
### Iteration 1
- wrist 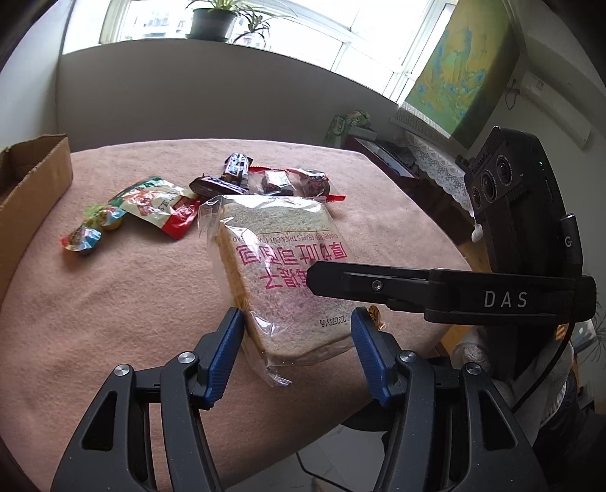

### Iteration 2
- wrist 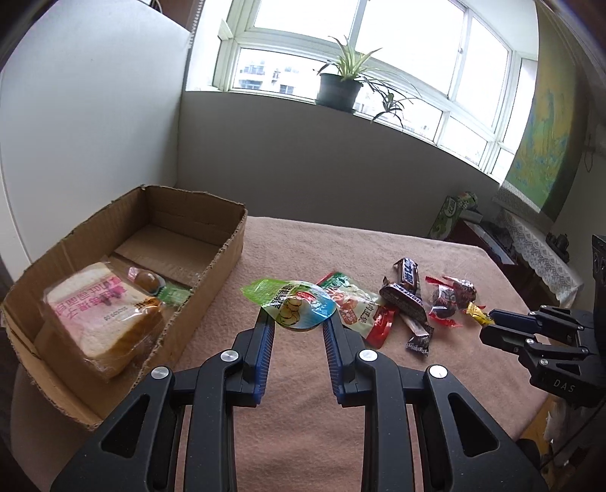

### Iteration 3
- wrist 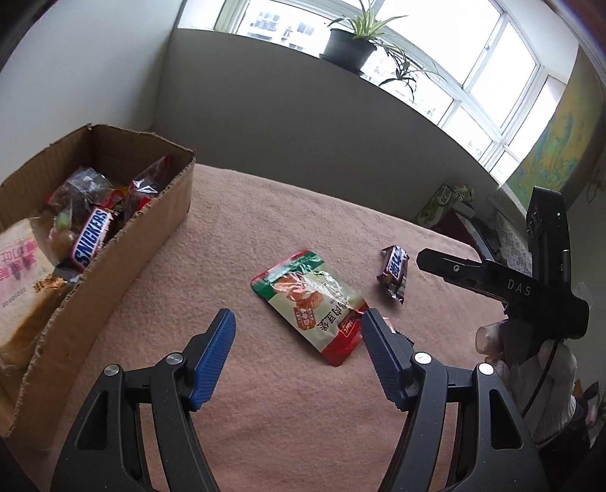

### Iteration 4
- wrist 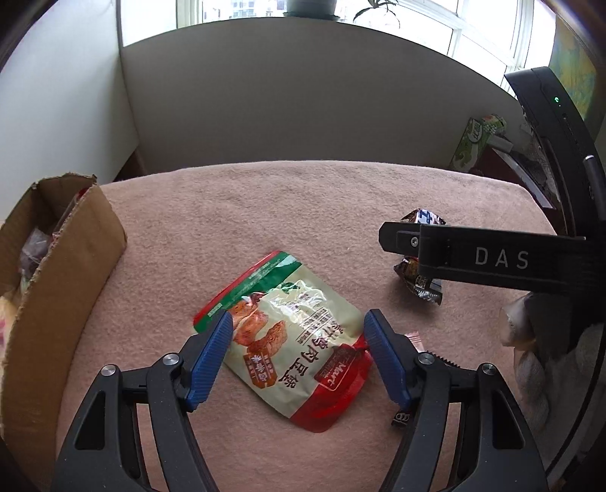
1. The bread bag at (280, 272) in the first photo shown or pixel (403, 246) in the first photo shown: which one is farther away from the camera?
pixel (403, 246) in the first photo shown
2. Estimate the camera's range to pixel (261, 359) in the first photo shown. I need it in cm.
around 10.3 centimeters
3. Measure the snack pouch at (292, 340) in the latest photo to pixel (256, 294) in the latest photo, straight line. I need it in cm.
around 3.7 centimeters
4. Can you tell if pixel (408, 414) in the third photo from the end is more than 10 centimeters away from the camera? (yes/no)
yes
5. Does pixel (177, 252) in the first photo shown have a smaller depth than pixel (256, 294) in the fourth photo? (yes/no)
no
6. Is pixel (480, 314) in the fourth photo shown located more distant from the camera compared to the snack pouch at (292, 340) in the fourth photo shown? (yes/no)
yes
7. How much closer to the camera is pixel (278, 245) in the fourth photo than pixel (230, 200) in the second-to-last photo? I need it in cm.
7.9 centimeters
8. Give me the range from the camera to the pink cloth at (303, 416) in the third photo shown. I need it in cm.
around 12.9 centimeters
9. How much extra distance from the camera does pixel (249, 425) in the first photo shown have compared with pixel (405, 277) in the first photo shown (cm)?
around 2.7 centimeters
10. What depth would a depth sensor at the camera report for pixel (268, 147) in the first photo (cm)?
around 38.5 centimeters
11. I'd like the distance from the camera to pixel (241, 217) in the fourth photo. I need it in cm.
around 17.5 centimeters
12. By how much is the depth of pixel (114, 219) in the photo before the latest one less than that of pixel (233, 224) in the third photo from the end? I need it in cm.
12.8 centimeters
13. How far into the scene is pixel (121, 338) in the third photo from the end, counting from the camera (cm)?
around 12.1 centimeters
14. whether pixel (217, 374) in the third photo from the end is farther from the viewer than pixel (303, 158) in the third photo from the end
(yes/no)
no
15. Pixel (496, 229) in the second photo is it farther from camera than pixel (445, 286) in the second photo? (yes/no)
yes
